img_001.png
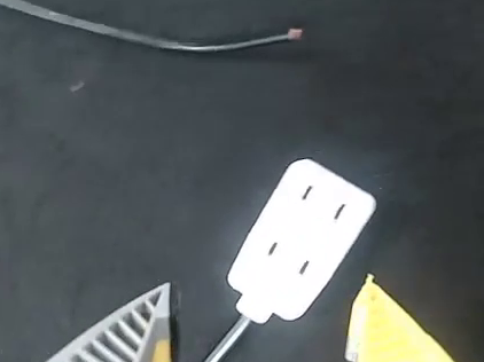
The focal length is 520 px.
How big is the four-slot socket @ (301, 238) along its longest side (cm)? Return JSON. {"value_cm": 6}
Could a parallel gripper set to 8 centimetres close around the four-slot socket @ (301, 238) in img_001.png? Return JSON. {"value": true}
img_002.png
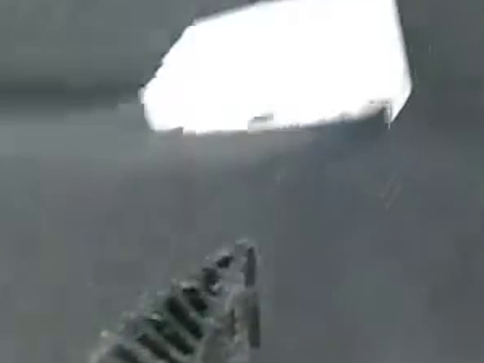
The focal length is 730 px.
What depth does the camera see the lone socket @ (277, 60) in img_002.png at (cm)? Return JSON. {"value_cm": 18}
